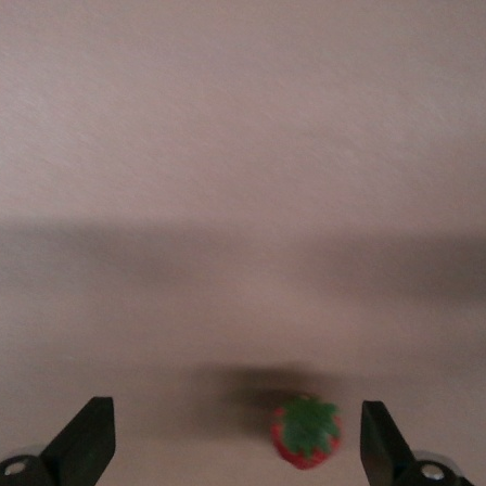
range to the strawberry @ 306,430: 17.8 centimeters
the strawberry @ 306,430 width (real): 3.0 centimeters
